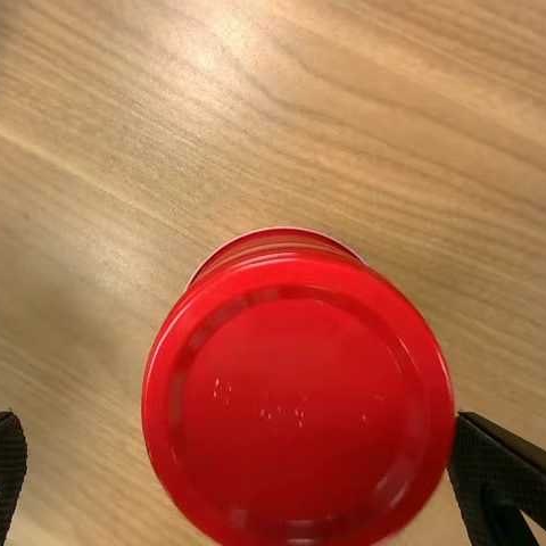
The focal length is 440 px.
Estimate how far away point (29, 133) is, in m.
0.21
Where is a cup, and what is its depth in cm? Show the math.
Position in the image: (298, 398)
Edges: (143, 386), (451, 386)
Apparent span = 451 - 143 = 308 px
Physical span ≈ 6.0 cm
Depth = focal length * physical span / apparent span = 440 * 6.0 / 308 = 8.6 cm
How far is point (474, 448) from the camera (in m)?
0.08
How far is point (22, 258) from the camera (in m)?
0.21
